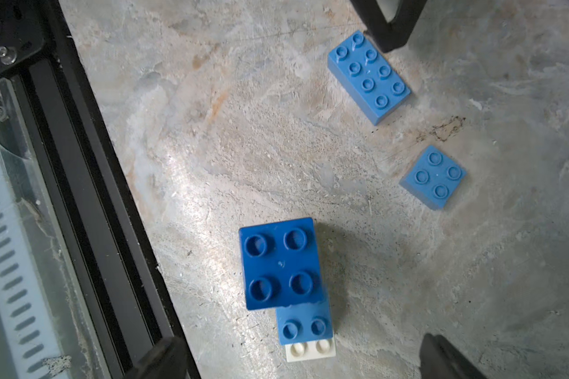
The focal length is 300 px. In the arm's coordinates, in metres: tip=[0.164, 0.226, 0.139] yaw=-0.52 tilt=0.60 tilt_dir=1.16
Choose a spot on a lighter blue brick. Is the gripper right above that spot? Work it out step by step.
Lighter blue brick: pixel (303, 326)
Where the gripper would land: (311, 278)
Offset right in the image ≈ -0.003 m
Offset up in the image ≈ -0.018 m
Image right, in the arm's axes = (cos(yaw), sin(yaw)) = (cos(-0.52), sin(-0.52)) = (0.868, -0.497)
Image up, in the arm's axes = (-sin(yaw), cos(yaw)) = (0.497, 0.868)
Move = offset right × image right + offset up × image up = -0.003 × (0.868, -0.497) + (-0.018) × (0.497, 0.868) = (-0.012, -0.014) m
New position = tip + move = (0.164, 0.226) + (-0.012, -0.014) = (0.152, 0.212) m
Distance to move = √((-0.012)² + (-0.014)²) = 0.018 m
Lined up (within 0.02 m)? 0.018 < 0.02, so yes
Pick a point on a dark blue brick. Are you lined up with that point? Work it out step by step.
Dark blue brick: pixel (280, 264)
Where the gripper would land: (311, 278)
Offset right in the image ≈ -0.009 m
Offset up in the image ≈ 0.021 m
Image right, in the arm's axes = (cos(yaw), sin(yaw)) = (cos(-0.52), sin(-0.52)) = (0.868, -0.497)
Image up, in the arm's axes = (-sin(yaw), cos(yaw)) = (0.497, 0.868)
Move = offset right × image right + offset up × image up = -0.009 × (0.868, -0.497) + 0.021 × (0.497, 0.868) = (0.003, 0.023) m
New position = tip + move = (0.164, 0.226) + (0.003, 0.023) = (0.167, 0.249) m
Distance to move = √(0.003² + 0.023²) = 0.023 m
Lined up (within 0.02 m)? 0.023 ≥ 0.02, so no
